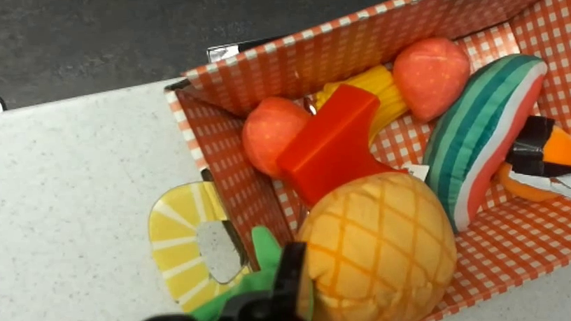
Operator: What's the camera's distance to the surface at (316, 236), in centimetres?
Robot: 26.3
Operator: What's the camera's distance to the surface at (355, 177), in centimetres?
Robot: 31.7
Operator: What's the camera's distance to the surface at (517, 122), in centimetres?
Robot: 32.8
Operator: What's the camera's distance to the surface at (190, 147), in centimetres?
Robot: 28.0
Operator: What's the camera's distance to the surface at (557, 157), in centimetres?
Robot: 32.9
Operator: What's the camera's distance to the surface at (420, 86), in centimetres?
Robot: 33.3
